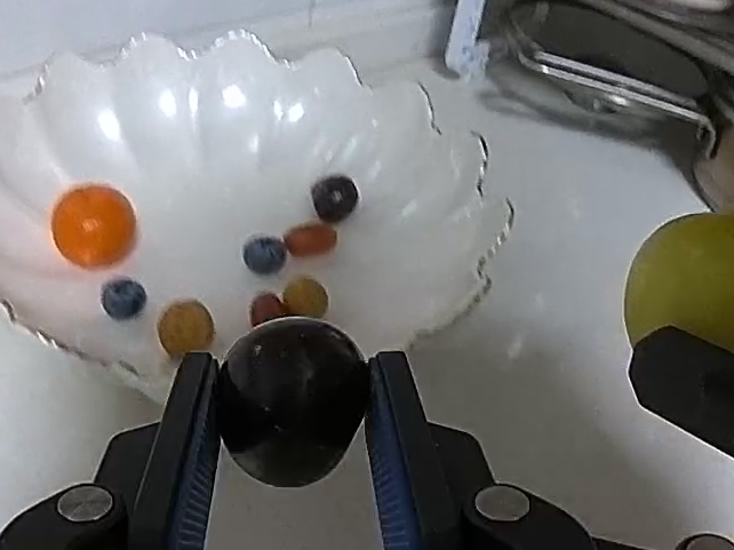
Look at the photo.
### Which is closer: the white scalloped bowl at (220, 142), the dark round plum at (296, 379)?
The dark round plum.

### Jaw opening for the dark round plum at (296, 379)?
I'd put it at 0.025 m.

